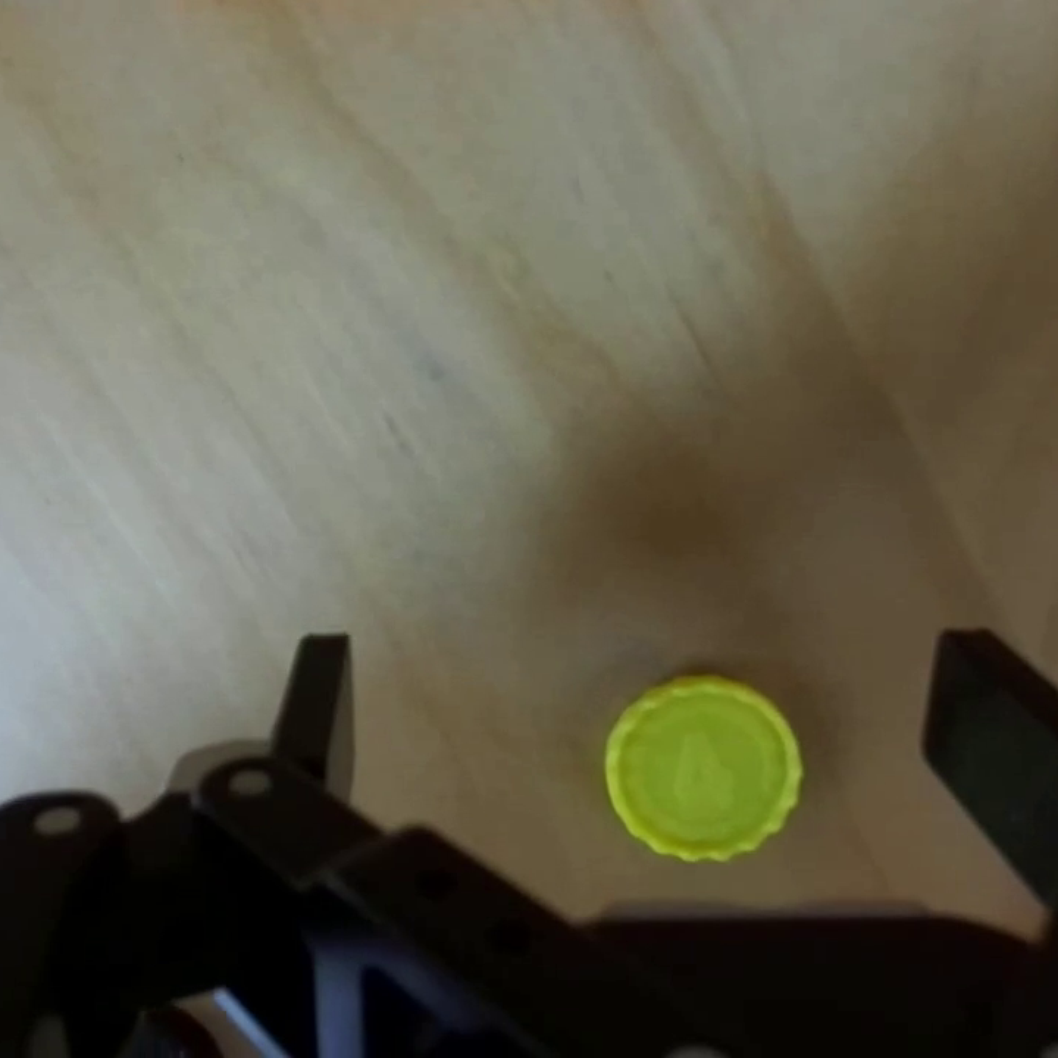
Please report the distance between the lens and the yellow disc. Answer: 180 millimetres
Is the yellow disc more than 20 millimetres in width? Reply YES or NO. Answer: YES
